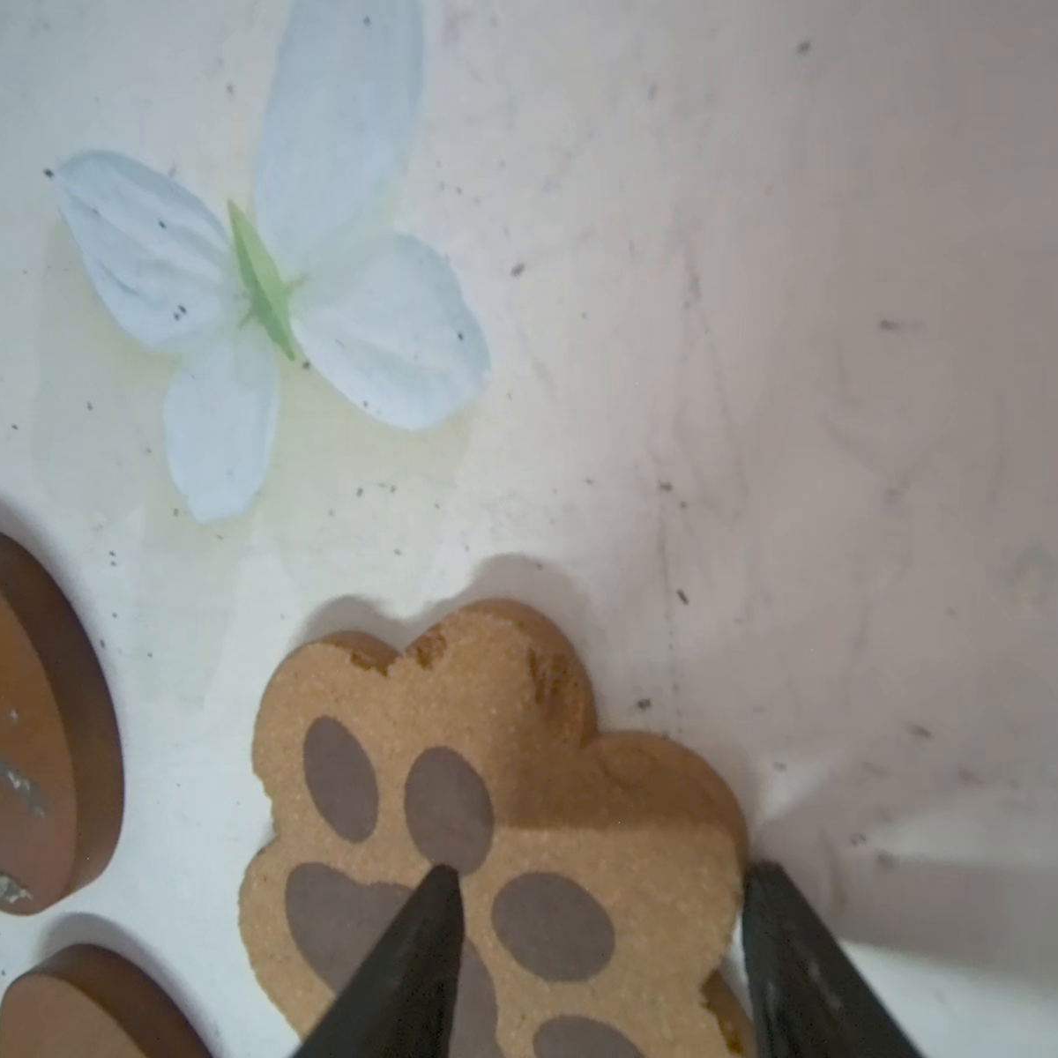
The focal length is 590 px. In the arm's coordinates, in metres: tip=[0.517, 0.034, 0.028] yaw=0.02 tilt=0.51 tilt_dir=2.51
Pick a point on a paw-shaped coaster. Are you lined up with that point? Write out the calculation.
Paw-shaped coaster: pixel (428, 755)
Going straight down, the gripper lands at: (608, 877)
Offset right in the picture ≈ -0.037 m
Offset up in the picture ≈ 0.014 m
Picture right, in the arm's axes = (cos(yaw), sin(yaw)) = (cos(0.02), sin(0.02)) = (1.000, 0.020)
Picture up, in the arm's axes = (-sin(yaw), cos(yaw)) = (-0.020, 1.000)
Move = offset right × picture right + offset up × picture up = -0.037 × (1.000, 0.020) + 0.014 × (-0.020, 1.000) = (-0.037, 0.013) m
Goal = tip + move = (0.517, 0.034) + (-0.037, 0.013) = (0.480, 0.047) m
Distance to move = √((-0.037)² + 0.013²) = 0.039 m
Lined up (within 0.02 m)? 0.039 ≥ 0.02, so no
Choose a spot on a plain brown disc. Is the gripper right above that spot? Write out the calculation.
Plain brown disc: pixel (86, 1008)
Going straight down, the gripper lands at: (608, 877)
Offset right in the picture ≈ -0.161 m
Offset up in the picture ≈ -0.081 m
Picture right, in the arm's axes = (cos(yaw), sin(yaw)) = (cos(0.02), sin(0.02)) = (1.000, 0.020)
Picture up, in the arm's axes = (-sin(yaw), cos(yaw)) = (-0.020, 1.000)
Move = offset right × picture right + offset up × picture up = -0.161 × (1.000, 0.020) + (-0.081) × (-0.020, 1.000) = (-0.159, -0.084) m
Goal = tip + move = (0.517, 0.034) + (-0.159, -0.084) = (0.358, -0.050) m
Distance to move = √((-0.159)² + (-0.084)²) = 0.180 m
Lined up (within 0.02 m)? 0.180 ≥ 0.02, so no
